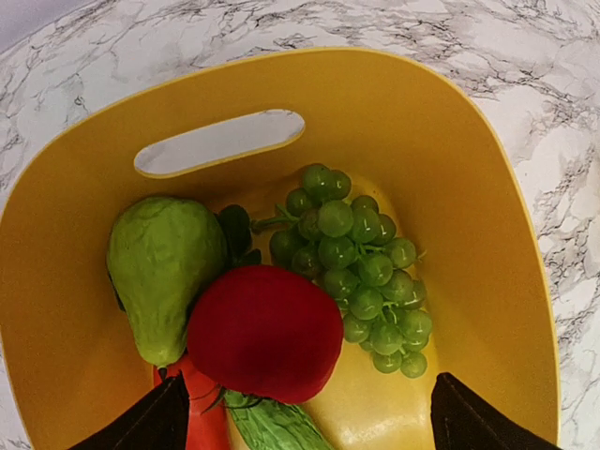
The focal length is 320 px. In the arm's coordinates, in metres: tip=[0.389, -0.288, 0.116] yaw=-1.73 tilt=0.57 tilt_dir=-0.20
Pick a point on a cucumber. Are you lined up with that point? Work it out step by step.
Cucumber: at (273, 427)
Spot straight below the gripper: (307, 367)
Offset right in the image ≈ -0.020 m
Offset up in the image ≈ -0.047 m
Image right, in the arm's axes = (cos(yaw), sin(yaw)) = (cos(-1.73), sin(-1.73)) = (-0.159, -0.987)
Image up, in the arm's axes = (-sin(yaw), cos(yaw)) = (0.987, -0.159)
Move = offset right · image right + offset up · image up = -0.020 · (-0.159, -0.987) + (-0.047) · (0.987, -0.159) = (-0.043, 0.027) m
New position = tip + move = (0.389, -0.288) + (-0.043, 0.027) = (0.346, -0.261) m
Distance to move = √((-0.043)² + 0.027²) = 0.051 m
Lined up (within 0.02 m)? 0.051 ≥ 0.02, so no
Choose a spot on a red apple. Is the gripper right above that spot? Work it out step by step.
Red apple: at (263, 328)
Spot straight below the gripper: (307, 367)
Offset right in the image ≈ -0.018 m
Offset up in the image ≈ 0.018 m
Image right, in the arm's axes = (cos(yaw), sin(yaw)) = (cos(-1.73), sin(-1.73)) = (-0.159, -0.987)
Image up, in the arm's axes = (-sin(yaw), cos(yaw)) = (0.987, -0.159)
Move = offset right · image right + offset up · image up = -0.018 · (-0.159, -0.987) + 0.018 · (0.987, -0.159) = (0.021, 0.015) m
New position = tip + move = (0.389, -0.288) + (0.021, 0.015) = (0.410, -0.273) m
Distance to move = √(0.021² + 0.015²) = 0.026 m
Lined up (within 0.02 m)? 0.026 ≥ 0.02, so no
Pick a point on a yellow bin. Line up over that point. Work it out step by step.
Yellow bin: at (422, 104)
Spot straight below the gripper: (307, 367)
Offset right in the image ≈ 0.047 m
Offset up in the image ≈ 0.104 m
Image right, in the arm's axes = (cos(yaw), sin(yaw)) = (cos(-1.73), sin(-1.73)) = (-0.159, -0.987)
Image up, in the arm's axes = (-sin(yaw), cos(yaw)) = (0.987, -0.159)
Move = offset right · image right + offset up · image up = 0.047 · (-0.159, -0.987) + 0.104 · (0.987, -0.159) = (0.095, -0.063) m
New position = tip + move = (0.389, -0.288) + (0.095, -0.063) = (0.484, -0.351) m
Distance to move = √(0.095² + (-0.063)²) = 0.114 m
Lined up to begin with (within 0.02 m)? 0.114 ≥ 0.02, so no
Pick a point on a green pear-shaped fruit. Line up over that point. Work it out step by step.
Green pear-shaped fruit: at (160, 263)
Spot straight below the gripper: (307, 367)
Offset right in the image ≈ -0.068 m
Offset up in the image ≈ 0.046 m
Image right, in the arm's axes = (cos(yaw), sin(yaw)) = (cos(-1.73), sin(-1.73)) = (-0.159, -0.987)
Image up, in the arm's axes = (-sin(yaw), cos(yaw)) = (0.987, -0.159)
Move = offset right · image right + offset up · image up = -0.068 · (-0.159, -0.987) + 0.046 · (0.987, -0.159) = (0.056, 0.060) m
New position = tip + move = (0.389, -0.288) + (0.056, 0.060) = (0.445, -0.228) m
Distance to move = √(0.056² + 0.060²) = 0.082 m
Lined up to begin with (within 0.02 m)? 0.082 ≥ 0.02, so no
